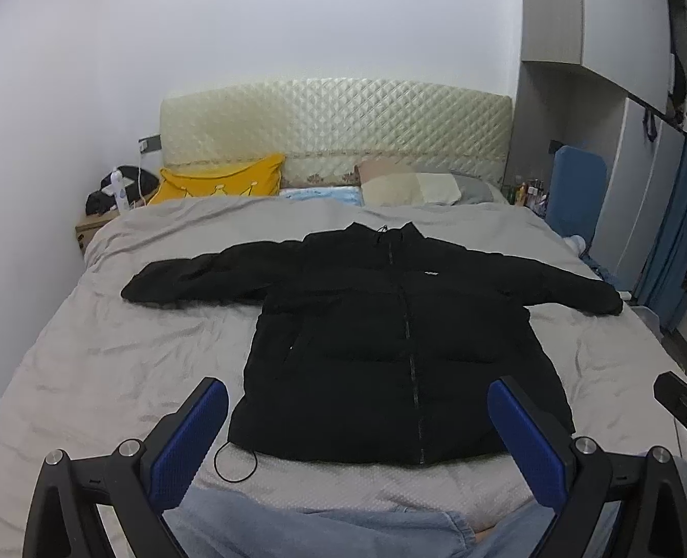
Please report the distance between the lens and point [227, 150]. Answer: 1317 mm
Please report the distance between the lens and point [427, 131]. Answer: 1301 mm
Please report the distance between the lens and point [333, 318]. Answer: 584 mm
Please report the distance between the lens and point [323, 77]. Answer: 1222 mm
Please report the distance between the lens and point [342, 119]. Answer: 1282 mm
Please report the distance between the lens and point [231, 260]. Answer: 718 mm
